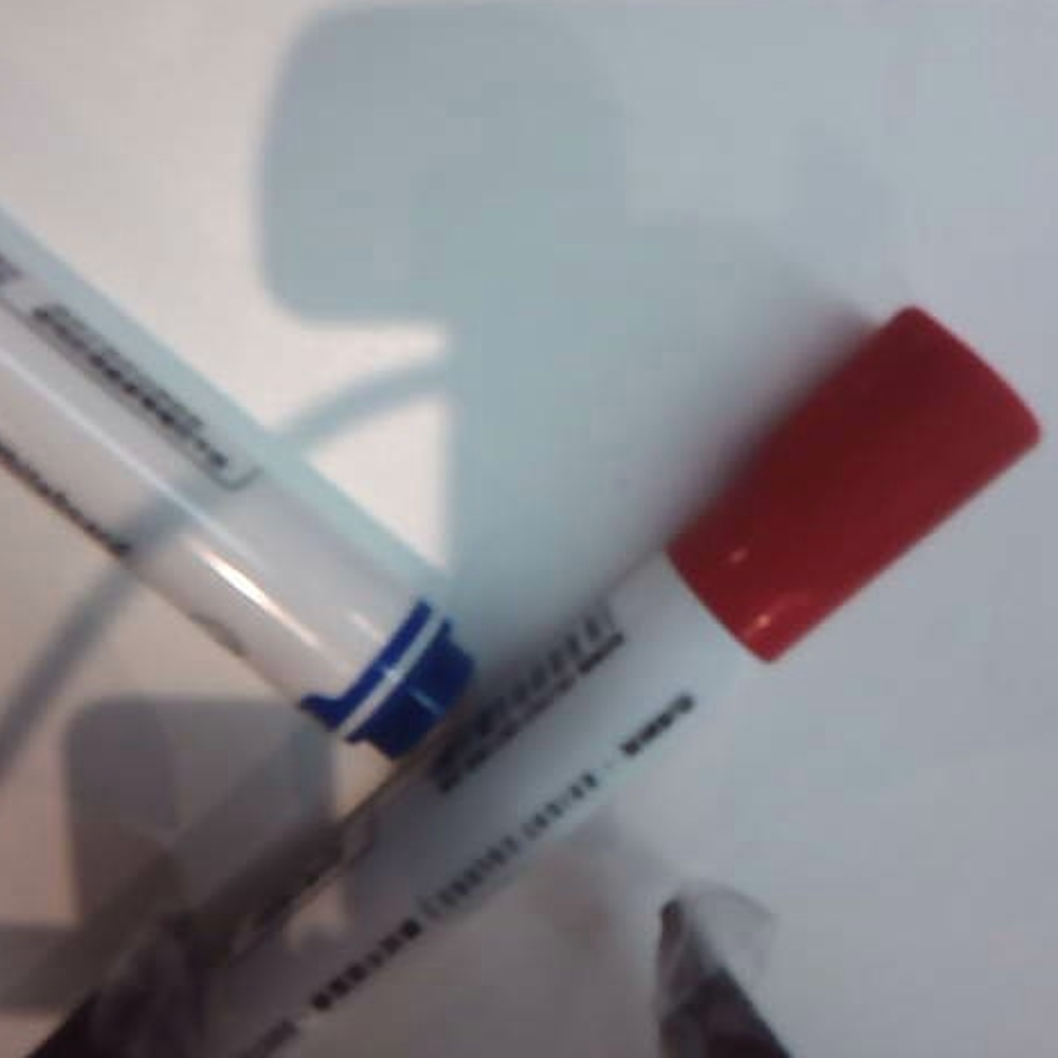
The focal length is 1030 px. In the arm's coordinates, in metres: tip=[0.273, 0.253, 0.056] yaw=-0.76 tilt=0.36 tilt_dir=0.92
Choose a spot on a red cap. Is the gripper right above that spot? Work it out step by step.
Red cap: pixel (916, 423)
Where the gripper would land: (441, 885)
Offset right in the picture ≈ 0.041 m
Offset up in the picture ≈ 0.046 m
Picture right, in the arm's axes = (cos(yaw), sin(yaw)) = (cos(-0.76), sin(-0.76)) = (0.725, -0.689)
Picture up, in the arm's axes = (-sin(yaw), cos(yaw)) = (0.689, 0.725)
Move = offset right * picture right + offset up * picture up = 0.041 * (0.725, -0.689) + 0.046 * (0.689, 0.725) = (0.061, 0.005) m
New position = tip + move = (0.273, 0.253) + (0.061, 0.005) = (0.334, 0.258) m
Distance to move = sqrt(0.061^2 + 0.005^2) = 0.061 m
Lined up (within 0.02 m)? 0.061 >= 0.02, so no
